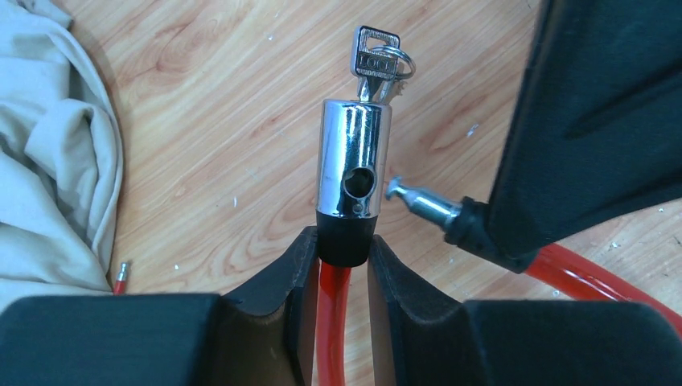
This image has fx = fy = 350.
Input: What is the distance between the camera and the silver key at 375,55?
Options: 119 millimetres | 231 millimetres | 61 millimetres
Output: 119 millimetres
Input: Let me know the depth of pixel 636,207.
Options: 81 millimetres | 49 millimetres
Output: 81 millimetres
Input: Need depth of pixel 249,195 from the camera.
Options: 403 millimetres | 666 millimetres | 244 millimetres
Output: 244 millimetres
Input: Which is farther away in this picture, pixel 121,283 or pixel 304,238?
Options: pixel 121,283 | pixel 304,238
Output: pixel 121,283
Input: Estimate how far from the lens pixel 384,97 is.
Options: 229 millimetres | 126 millimetres
Output: 126 millimetres
